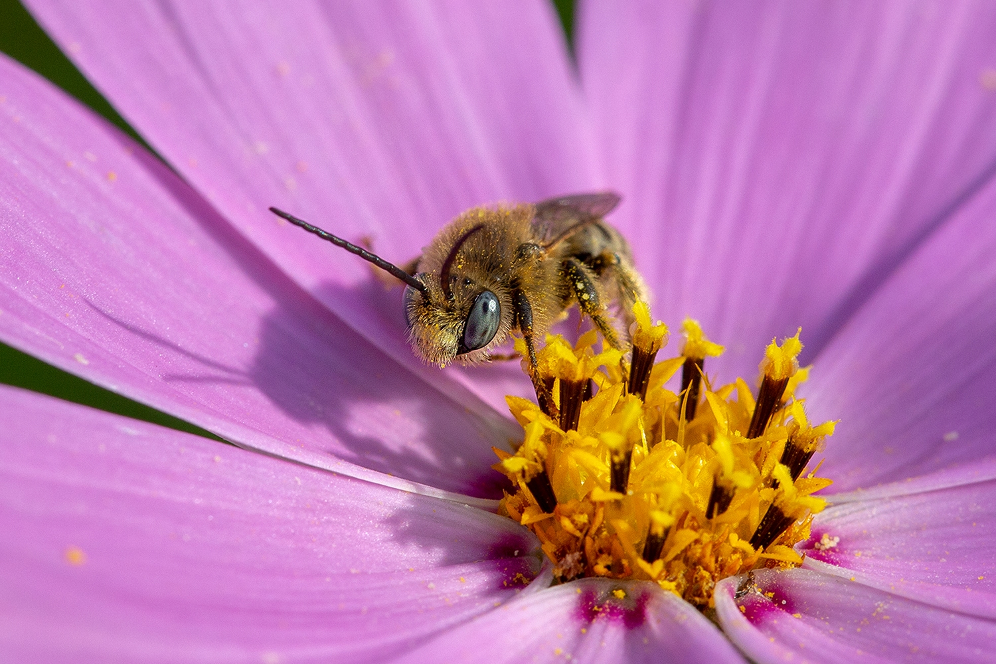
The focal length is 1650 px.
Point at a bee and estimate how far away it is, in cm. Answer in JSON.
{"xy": [512, 275], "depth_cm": 5.7}
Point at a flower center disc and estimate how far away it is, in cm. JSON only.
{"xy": [663, 464], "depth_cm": 5.6}
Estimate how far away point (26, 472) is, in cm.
4.7
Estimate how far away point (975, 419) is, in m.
0.063
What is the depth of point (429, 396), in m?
0.063
